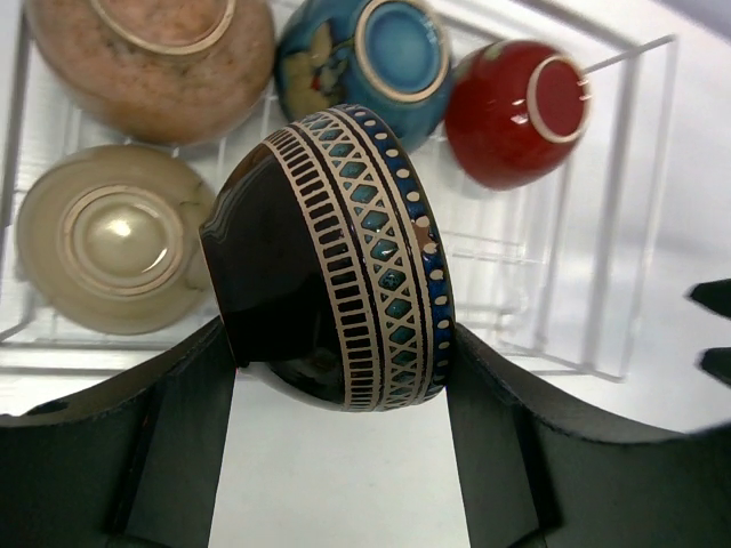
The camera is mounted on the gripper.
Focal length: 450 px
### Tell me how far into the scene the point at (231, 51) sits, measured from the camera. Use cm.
The camera sees the point at (231, 51) at a depth of 22.7cm.

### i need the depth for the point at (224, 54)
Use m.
From where the picture was taken, the point at (224, 54) is about 0.225m away.

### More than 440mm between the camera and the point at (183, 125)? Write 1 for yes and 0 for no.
0

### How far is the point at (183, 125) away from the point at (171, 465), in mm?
The straight-line distance between the point at (183, 125) and the point at (171, 465) is 198mm.

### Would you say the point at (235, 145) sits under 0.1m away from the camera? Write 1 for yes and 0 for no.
0

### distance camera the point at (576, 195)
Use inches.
The z-distance from the camera to the point at (576, 195) is 18.6in.

